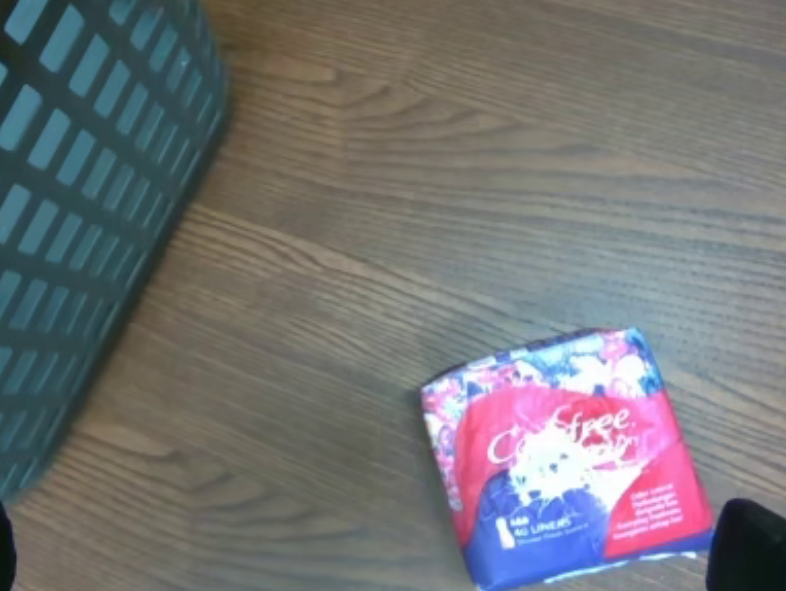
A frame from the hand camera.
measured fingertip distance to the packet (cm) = 29
